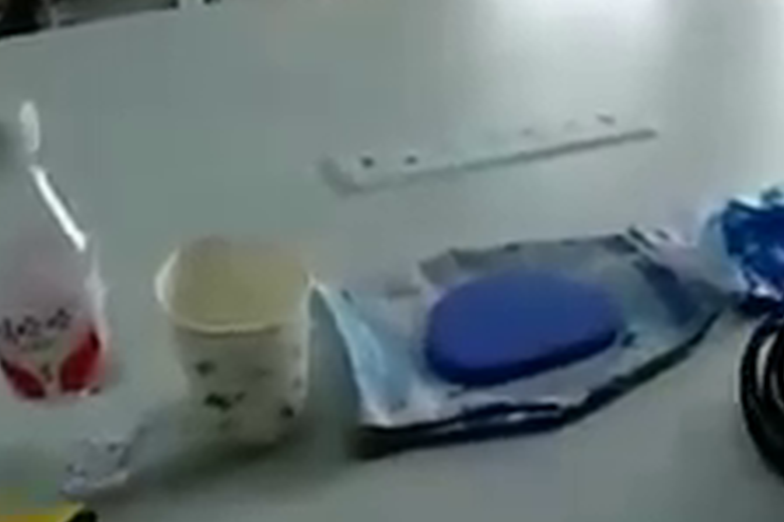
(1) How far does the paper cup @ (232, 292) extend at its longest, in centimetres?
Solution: 9.2 centimetres.
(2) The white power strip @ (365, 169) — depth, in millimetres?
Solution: 566 millimetres.
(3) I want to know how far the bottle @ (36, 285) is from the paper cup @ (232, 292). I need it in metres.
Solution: 0.106 metres.
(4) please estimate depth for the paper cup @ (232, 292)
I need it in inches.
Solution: 12.9 inches.
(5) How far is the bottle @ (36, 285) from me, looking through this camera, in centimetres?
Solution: 23.3 centimetres.
